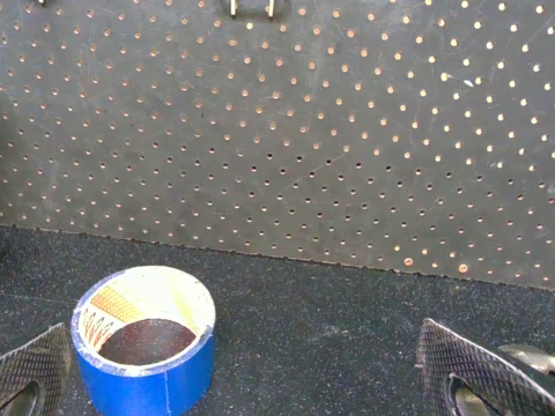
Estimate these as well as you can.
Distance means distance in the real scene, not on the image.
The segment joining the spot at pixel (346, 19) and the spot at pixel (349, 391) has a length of 268 mm.
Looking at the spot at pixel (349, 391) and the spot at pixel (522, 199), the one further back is the spot at pixel (522, 199).
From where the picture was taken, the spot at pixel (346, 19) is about 290 mm away.
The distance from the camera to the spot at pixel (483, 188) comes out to 341 mm.
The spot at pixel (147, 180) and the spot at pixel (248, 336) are 171 mm apart.
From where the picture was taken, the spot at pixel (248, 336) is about 289 mm away.
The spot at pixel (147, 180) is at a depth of 349 mm.
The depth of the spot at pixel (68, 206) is 363 mm.
